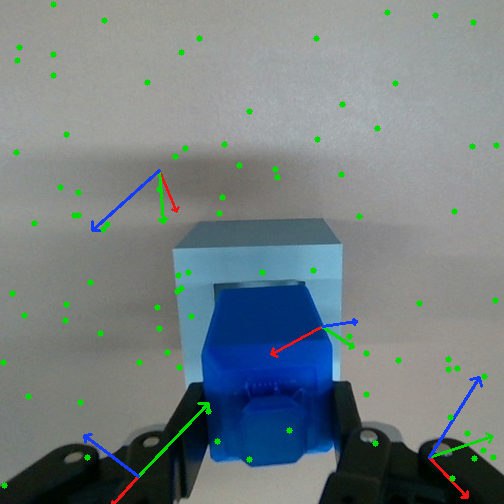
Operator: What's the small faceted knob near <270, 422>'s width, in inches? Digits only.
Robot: 0.8
